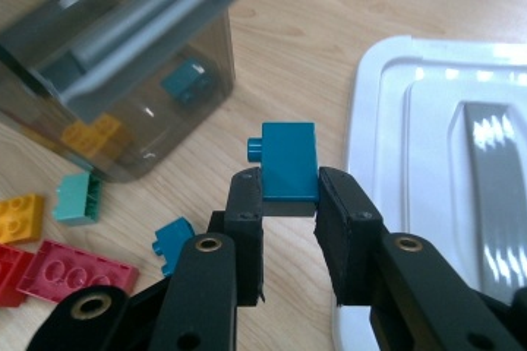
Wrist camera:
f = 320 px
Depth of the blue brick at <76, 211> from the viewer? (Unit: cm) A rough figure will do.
20 centimeters, roughly.

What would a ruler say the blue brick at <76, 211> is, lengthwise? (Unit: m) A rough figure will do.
That's around 0.03 meters.

